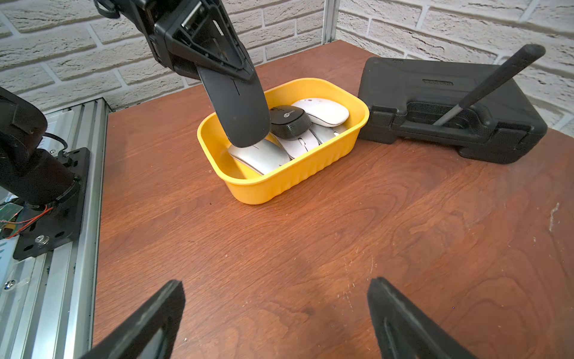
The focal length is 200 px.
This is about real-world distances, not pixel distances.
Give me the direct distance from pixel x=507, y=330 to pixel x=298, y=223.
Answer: 216 millimetres.
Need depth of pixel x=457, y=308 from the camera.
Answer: 198 millimetres.
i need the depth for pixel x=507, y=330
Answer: 186 millimetres.
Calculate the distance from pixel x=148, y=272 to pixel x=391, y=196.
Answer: 325 millimetres.
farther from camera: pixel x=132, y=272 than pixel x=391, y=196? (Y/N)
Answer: N.
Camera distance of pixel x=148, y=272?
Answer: 240 millimetres.
